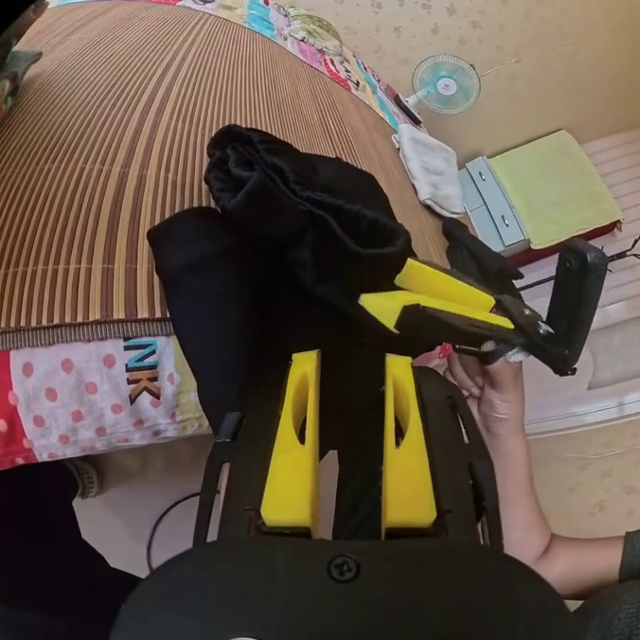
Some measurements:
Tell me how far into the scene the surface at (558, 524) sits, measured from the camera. 55.1 centimeters
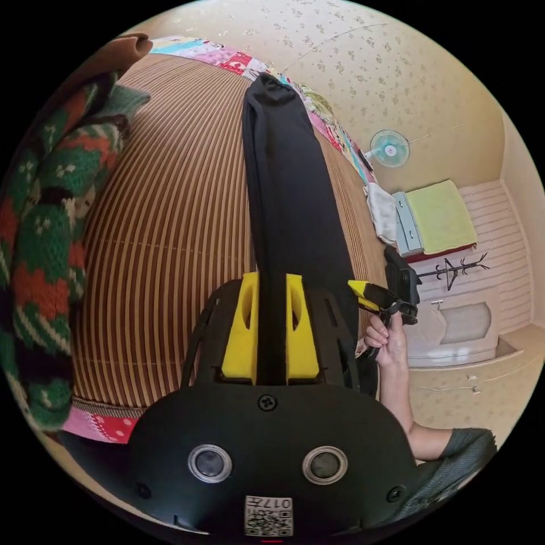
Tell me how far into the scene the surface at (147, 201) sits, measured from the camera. 12.7 centimeters
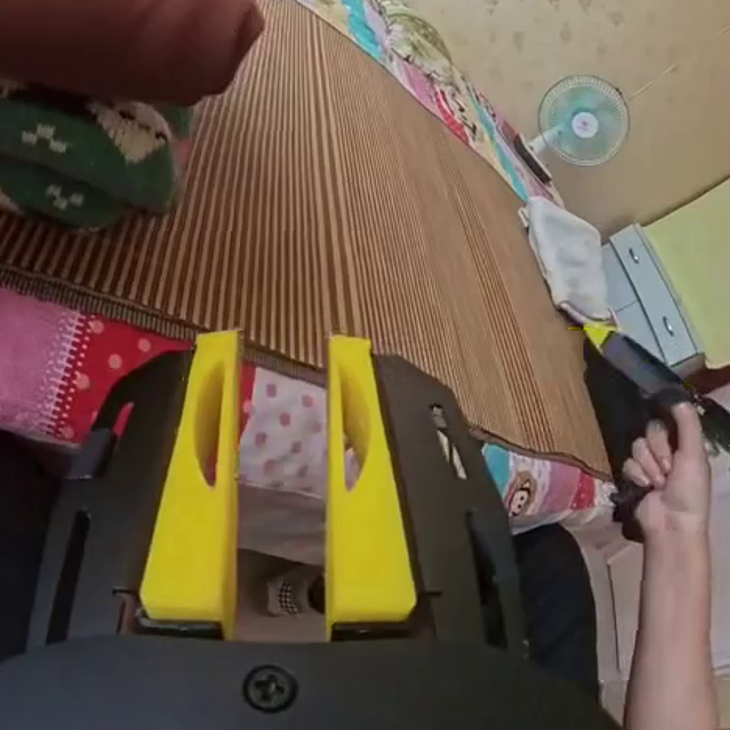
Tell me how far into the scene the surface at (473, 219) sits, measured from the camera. 88.2 centimeters
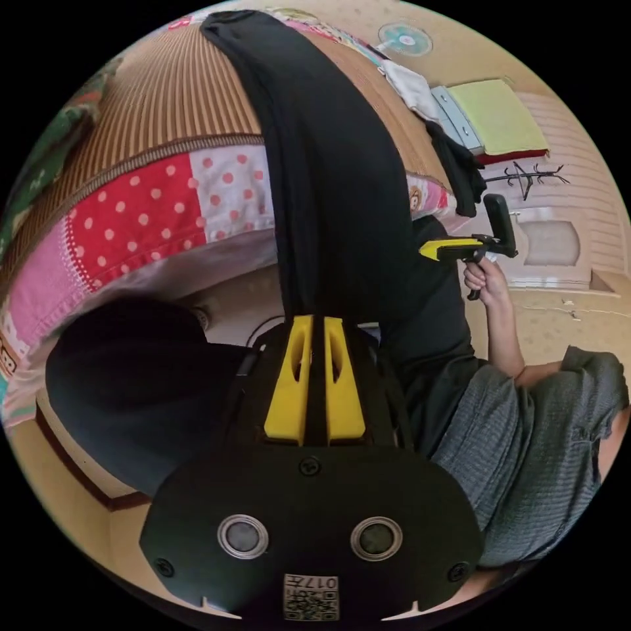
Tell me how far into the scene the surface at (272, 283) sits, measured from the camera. 84.7 centimeters
